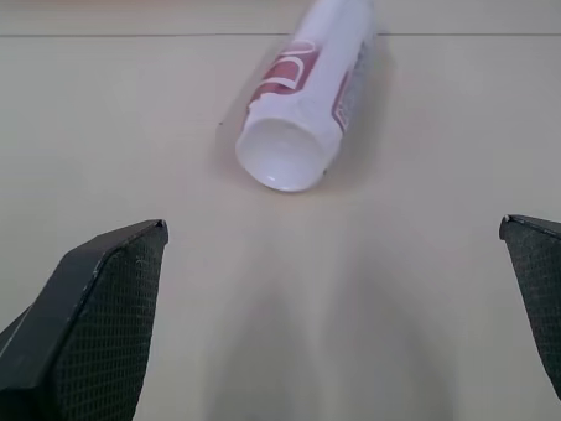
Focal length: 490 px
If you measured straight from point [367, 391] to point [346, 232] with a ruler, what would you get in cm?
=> 5.7 centimeters
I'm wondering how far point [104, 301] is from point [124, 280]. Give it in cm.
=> 0.7 centimeters
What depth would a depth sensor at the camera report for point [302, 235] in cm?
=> 16.3 centimeters
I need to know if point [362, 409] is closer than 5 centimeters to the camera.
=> No
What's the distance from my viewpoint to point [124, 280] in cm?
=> 7.7 centimeters
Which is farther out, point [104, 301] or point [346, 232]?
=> Point [346, 232]
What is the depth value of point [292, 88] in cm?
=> 16.6 centimeters
